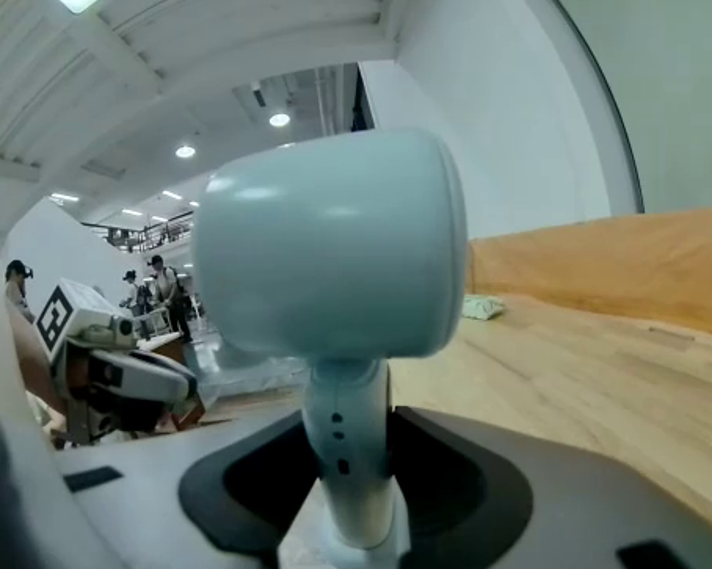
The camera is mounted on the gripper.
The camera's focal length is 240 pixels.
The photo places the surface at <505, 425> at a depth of 28 cm.
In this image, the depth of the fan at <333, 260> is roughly 6 cm.
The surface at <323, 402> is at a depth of 8 cm.
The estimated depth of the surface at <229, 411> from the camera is 152 cm.
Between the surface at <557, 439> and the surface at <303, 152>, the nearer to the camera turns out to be the surface at <303, 152>.
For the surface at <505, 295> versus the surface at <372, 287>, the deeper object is the surface at <505, 295>.
